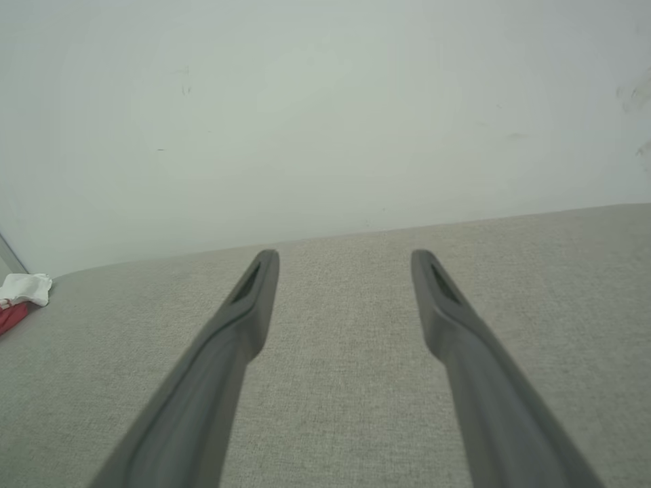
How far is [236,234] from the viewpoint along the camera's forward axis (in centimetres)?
72.7

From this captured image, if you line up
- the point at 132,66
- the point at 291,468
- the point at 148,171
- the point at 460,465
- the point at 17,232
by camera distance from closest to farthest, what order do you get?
1. the point at 460,465
2. the point at 291,468
3. the point at 132,66
4. the point at 148,171
5. the point at 17,232

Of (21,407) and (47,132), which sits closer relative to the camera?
(21,407)

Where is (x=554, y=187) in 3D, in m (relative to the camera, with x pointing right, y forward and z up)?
(0.393, 0.542, 0.098)

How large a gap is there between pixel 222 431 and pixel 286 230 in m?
0.634

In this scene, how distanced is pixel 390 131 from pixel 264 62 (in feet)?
0.792

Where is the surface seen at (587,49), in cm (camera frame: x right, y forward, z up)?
(38.1, 44.3, 28.4)

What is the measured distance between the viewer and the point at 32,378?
13.84 inches

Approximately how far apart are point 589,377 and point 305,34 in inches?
22.24

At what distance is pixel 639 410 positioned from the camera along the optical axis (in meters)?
0.184

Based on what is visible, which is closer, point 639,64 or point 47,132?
point 639,64

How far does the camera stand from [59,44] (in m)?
0.612

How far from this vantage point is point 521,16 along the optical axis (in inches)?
17.52

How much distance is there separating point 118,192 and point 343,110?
534mm

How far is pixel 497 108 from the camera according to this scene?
506mm

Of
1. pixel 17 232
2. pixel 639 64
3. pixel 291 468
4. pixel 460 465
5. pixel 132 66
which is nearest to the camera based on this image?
pixel 460 465

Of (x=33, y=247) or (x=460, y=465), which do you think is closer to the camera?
(x=460, y=465)

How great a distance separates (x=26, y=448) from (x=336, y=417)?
26.6 cm

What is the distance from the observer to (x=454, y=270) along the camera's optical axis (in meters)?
0.341

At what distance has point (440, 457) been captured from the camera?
191mm

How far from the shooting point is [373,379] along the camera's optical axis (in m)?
0.247

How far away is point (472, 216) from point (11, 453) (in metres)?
0.667

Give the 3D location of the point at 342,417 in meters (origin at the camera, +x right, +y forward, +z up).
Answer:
(0.011, 0.228, -0.121)
